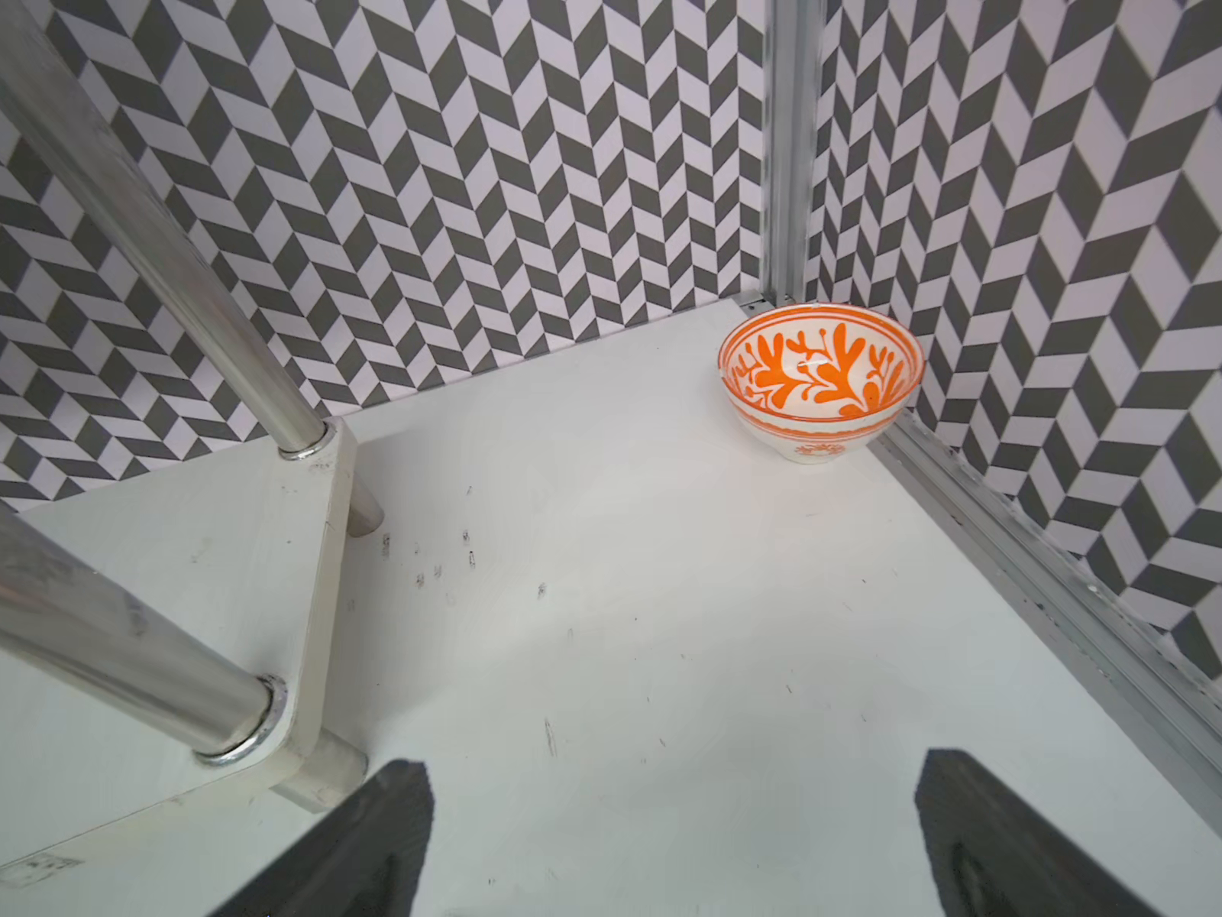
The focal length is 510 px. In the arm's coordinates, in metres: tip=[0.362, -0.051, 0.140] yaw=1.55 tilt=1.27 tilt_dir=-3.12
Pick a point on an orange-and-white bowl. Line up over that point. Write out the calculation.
Orange-and-white bowl: pixel (819, 380)
Spot straight below the gripper: (695, 910)
Error right in the picture: about 0.103 m
Error up in the picture: about 0.267 m
Picture right, in the arm's axes = (cos(yaw), sin(yaw)) = (cos(1.55), sin(1.55)) = (0.021, 1.000)
Picture up, in the arm's axes = (-sin(yaw), cos(yaw)) = (-1.000, 0.021)
Move = error right * picture right + error up * picture up = 0.103 * (0.021, 1.000) + 0.267 * (-1.000, 0.021) = (-0.265, 0.109) m
Goal = tip + move = (0.362, -0.051) + (-0.265, 0.109) = (0.097, 0.058) m
Length of the move = sqrt((-0.265)^2 + 0.109^2) = 0.287 m
Lined up already (within 0.02 m)? 0.287 >= 0.02, so no
